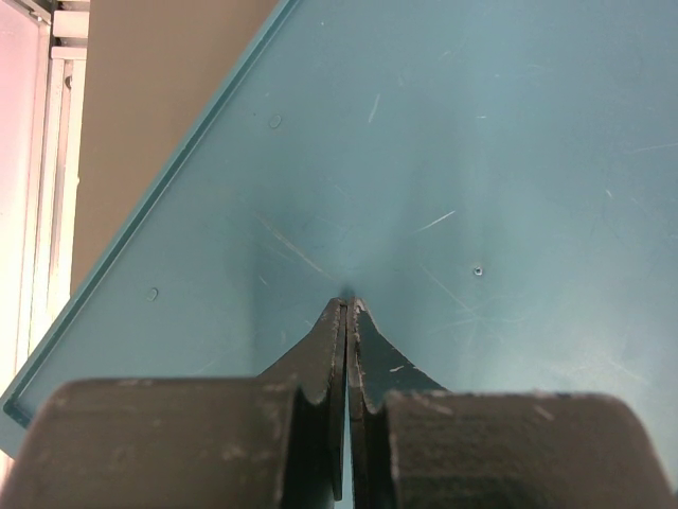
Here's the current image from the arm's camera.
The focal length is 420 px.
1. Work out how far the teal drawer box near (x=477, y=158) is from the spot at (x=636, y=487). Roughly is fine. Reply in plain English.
Straight-line distance, the teal drawer box near (x=477, y=158) to the spot at (x=636, y=487): 14 centimetres.
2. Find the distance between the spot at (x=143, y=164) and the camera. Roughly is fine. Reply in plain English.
Looking through the camera, the spot at (x=143, y=164) is about 32 centimetres away.
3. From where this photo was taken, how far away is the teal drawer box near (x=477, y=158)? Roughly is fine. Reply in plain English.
The teal drawer box near (x=477, y=158) lies at roughly 15 centimetres from the camera.
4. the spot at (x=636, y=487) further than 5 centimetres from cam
Nope.
